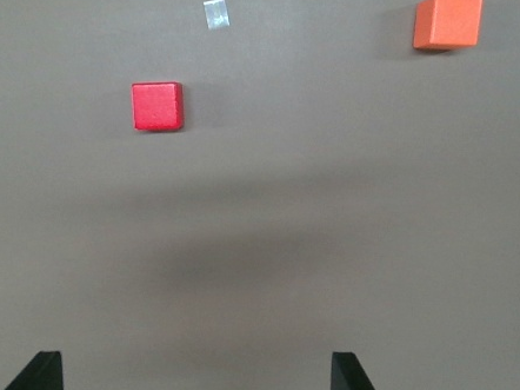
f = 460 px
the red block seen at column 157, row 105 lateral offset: 7 cm to the left
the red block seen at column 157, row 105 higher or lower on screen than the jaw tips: higher
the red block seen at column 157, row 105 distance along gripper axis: 34 cm
